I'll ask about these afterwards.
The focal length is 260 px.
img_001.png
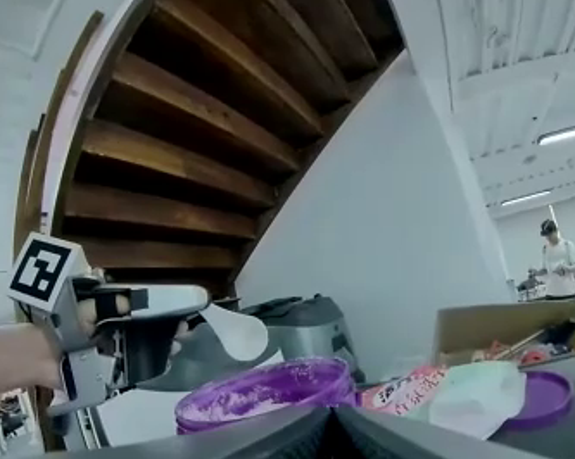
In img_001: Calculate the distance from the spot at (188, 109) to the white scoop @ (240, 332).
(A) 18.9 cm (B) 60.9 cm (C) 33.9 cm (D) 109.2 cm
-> (D)
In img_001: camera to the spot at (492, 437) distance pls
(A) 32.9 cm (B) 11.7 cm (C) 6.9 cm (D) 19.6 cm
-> (D)
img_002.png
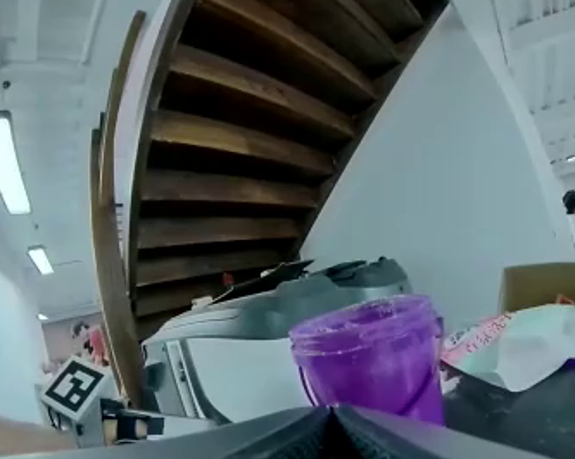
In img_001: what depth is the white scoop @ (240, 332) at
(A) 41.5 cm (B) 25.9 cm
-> (B)
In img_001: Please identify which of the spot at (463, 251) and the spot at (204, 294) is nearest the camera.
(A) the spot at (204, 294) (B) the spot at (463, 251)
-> (A)
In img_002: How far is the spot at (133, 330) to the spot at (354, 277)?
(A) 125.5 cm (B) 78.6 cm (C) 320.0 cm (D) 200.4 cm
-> (A)
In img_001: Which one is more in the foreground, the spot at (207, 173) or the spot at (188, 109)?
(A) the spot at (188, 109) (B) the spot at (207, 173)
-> (A)
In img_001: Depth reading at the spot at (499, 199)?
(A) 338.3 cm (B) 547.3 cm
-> (A)
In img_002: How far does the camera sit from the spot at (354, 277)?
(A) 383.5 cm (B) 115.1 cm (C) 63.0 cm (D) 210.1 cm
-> (B)
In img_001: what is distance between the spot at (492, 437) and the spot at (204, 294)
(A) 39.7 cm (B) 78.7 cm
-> (A)
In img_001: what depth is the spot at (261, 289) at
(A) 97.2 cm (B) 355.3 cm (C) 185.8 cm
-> (C)
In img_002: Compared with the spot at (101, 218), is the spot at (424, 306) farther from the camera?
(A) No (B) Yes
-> (A)
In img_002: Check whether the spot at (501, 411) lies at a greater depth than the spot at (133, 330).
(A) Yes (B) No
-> (B)
